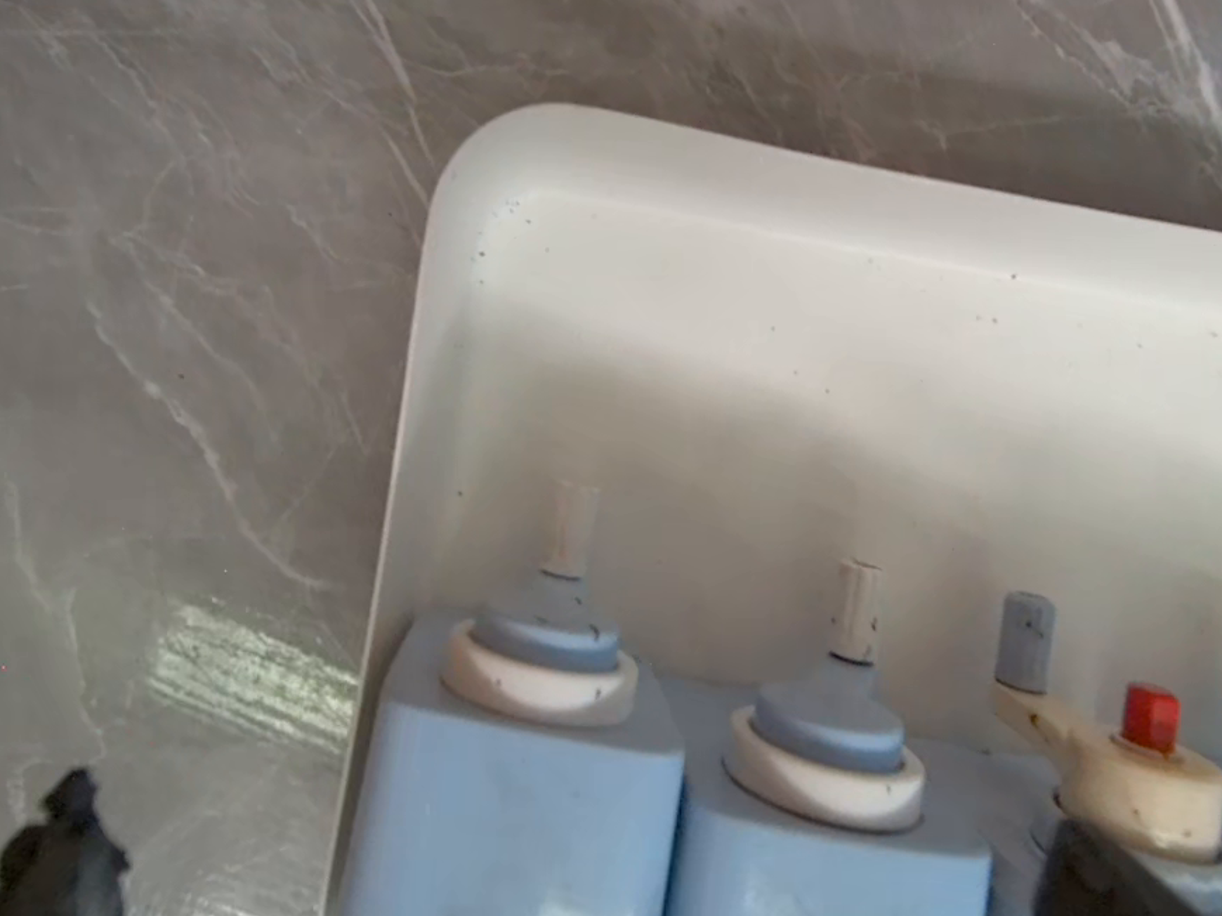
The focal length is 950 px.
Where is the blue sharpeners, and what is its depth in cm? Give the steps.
Location: (507, 898)
Endpoints: (356, 799), (673, 847)
Span in pixels = sqrt((673 - 356)^2 + (847 - 799)^2) = 321 px
True span ≈ 5.2 cm
Depth = focal length * true span / span in pixels = 950 * 5.2 / 321 = 15.4 cm
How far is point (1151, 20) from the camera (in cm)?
24.8
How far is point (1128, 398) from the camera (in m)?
0.243
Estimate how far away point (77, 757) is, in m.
0.221
